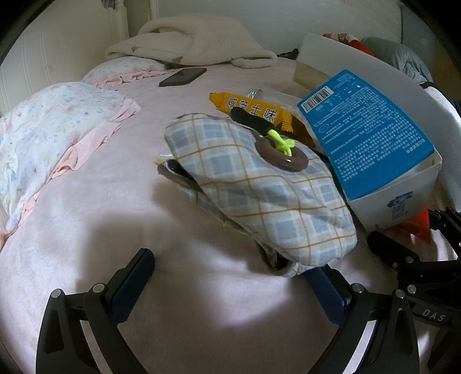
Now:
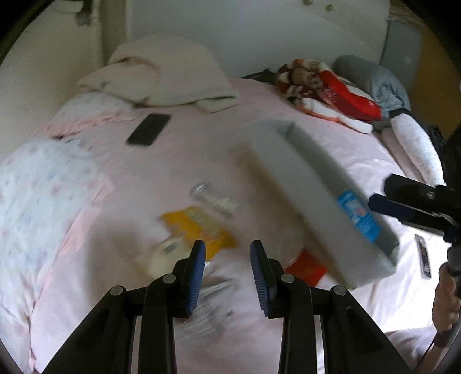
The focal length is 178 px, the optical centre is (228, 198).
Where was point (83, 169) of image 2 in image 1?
[108, 95]
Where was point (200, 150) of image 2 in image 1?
[243, 83]
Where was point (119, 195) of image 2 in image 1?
[147, 113]
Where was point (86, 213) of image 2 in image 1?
[101, 129]
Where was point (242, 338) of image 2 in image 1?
hidden
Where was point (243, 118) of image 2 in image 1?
[282, 73]
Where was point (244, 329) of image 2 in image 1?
hidden
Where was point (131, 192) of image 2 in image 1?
[162, 109]
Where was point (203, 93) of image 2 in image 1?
[239, 53]
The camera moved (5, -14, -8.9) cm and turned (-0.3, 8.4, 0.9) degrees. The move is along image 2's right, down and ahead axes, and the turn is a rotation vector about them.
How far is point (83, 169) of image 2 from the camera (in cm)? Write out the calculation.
Same point in image 1: (108, 95)
Lens distortion: too large to triangulate
Depth ≈ 30.1 cm
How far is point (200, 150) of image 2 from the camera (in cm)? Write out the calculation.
Same point in image 1: (243, 83)
Lens distortion: too large to triangulate
Depth ≈ 42.8 cm
